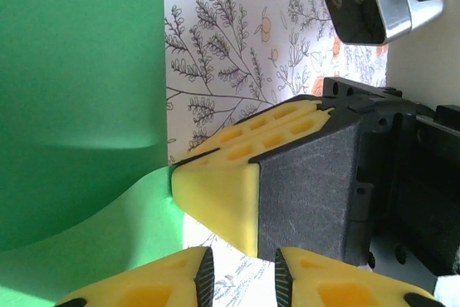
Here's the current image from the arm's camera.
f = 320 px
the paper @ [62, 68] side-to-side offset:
left by 5 centimeters
